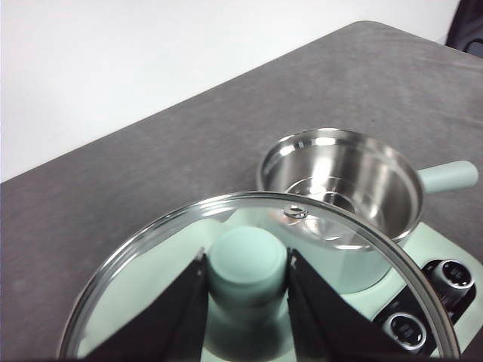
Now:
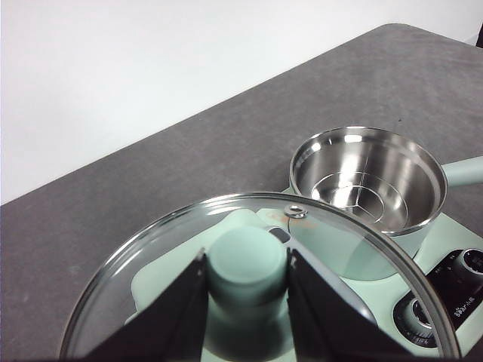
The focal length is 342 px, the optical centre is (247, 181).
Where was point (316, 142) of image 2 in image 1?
[286, 146]
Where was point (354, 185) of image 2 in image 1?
[327, 191]
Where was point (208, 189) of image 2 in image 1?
[172, 194]
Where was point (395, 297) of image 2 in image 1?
[372, 311]
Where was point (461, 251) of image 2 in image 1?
[439, 262]
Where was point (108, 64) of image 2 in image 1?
[57, 55]
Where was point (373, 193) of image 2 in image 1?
[347, 200]
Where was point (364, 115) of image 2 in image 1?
[336, 114]
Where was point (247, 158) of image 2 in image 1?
[215, 160]
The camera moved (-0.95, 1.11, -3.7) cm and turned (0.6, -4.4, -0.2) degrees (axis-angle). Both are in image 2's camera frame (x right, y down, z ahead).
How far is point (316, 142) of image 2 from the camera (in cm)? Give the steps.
Match in image 1: (286, 146)
Lens distortion: small
Corrected for the turn = (286, 146) rotated by (-0.6, 4.4, 0.2) degrees = (313, 149)
Parallax in y = 149 − 142 = 7 px, too small to triangulate
Depth by eye ≈ 39.8 cm
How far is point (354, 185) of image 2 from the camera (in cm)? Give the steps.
Match in image 1: (327, 191)
Lens distortion: small
Corrected for the turn = (327, 191) rotated by (-0.6, 4.4, 0.2) degrees = (355, 195)
Parallax in y = 195 − 185 = 10 px
Pixels from centre = 195 − 181 = 14 px
Depth = (focal length × move down − pixels from centre × move ahead) / parallax = (342 × 1.11 − 14 × (-3.7)) / 10 = (379.62 − (-51.8)) / 10 = 431.42 / 10 = 43.1 cm
